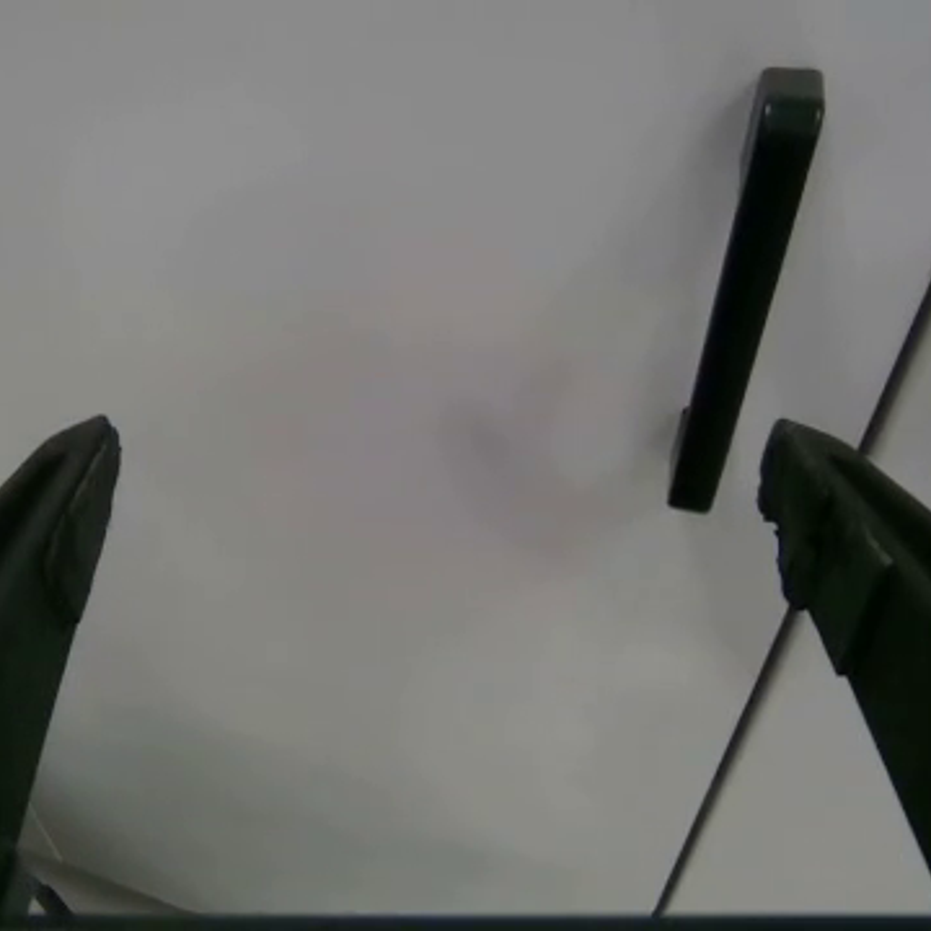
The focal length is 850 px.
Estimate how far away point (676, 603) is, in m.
0.253
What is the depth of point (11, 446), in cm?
32.1
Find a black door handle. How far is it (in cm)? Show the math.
Pixel: (746, 285)
Edge pixels: (697, 510), (796, 71)
Apparent span = √((796 - 697)² + (510 - 71)²) = 450 px
Physical span ≈ 10.0 cm
Depth = focal length · physical span / apparent span = 850 · 10.0 / 450 = 18.9 cm
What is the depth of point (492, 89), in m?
0.183
